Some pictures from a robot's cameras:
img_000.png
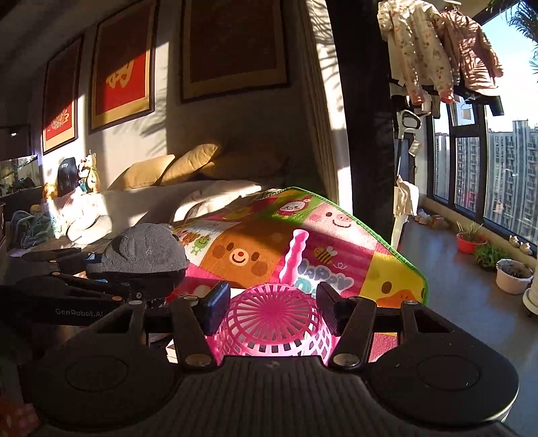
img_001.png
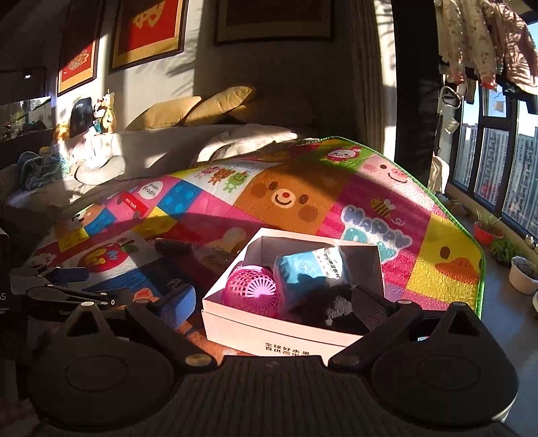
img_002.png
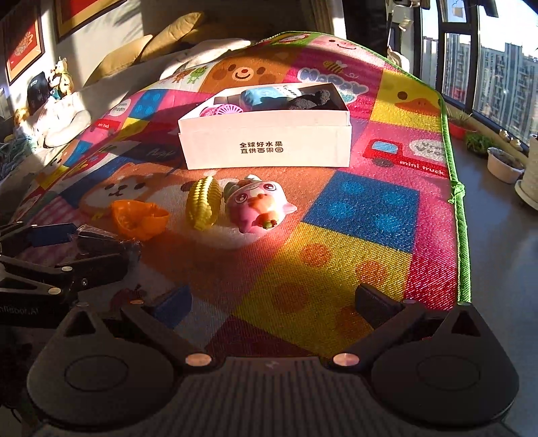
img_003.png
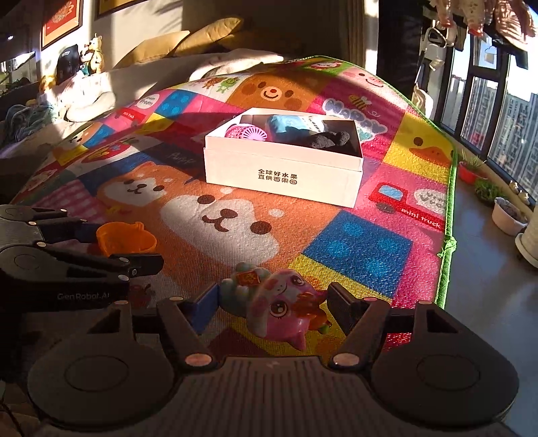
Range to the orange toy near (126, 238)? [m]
0.19
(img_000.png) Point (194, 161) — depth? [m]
1.27
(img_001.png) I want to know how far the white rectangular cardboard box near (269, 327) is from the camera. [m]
0.24
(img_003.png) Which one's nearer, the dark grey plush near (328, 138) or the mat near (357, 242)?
mat
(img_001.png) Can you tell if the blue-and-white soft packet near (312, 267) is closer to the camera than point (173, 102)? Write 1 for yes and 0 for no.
1
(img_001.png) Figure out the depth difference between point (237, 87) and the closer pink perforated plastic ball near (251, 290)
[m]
0.80
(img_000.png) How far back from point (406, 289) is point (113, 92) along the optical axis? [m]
0.96
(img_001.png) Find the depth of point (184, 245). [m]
0.45
